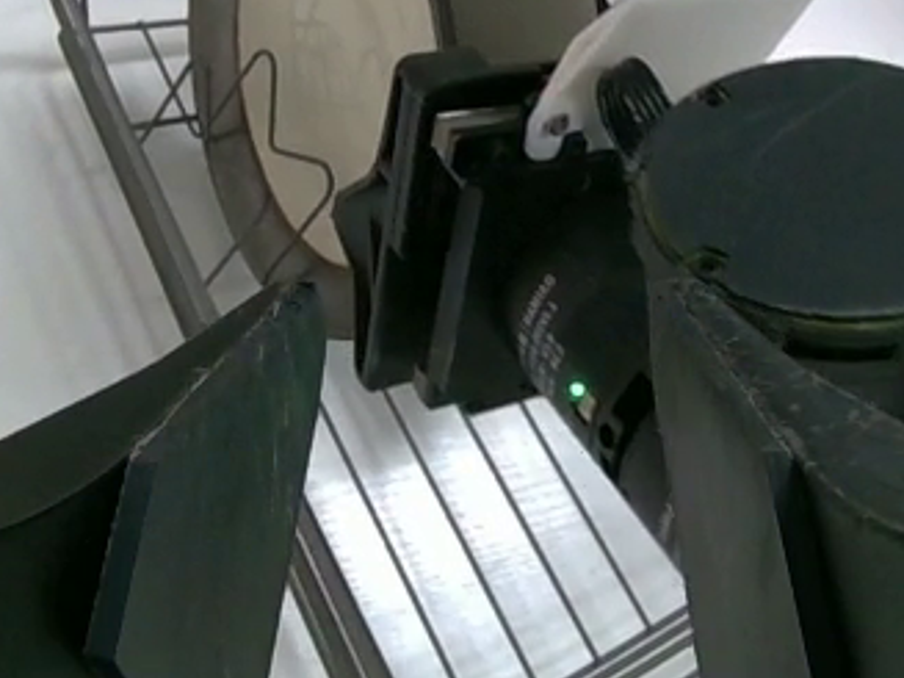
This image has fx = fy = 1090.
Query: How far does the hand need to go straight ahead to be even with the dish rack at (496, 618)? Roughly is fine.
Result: Close to 6 cm.
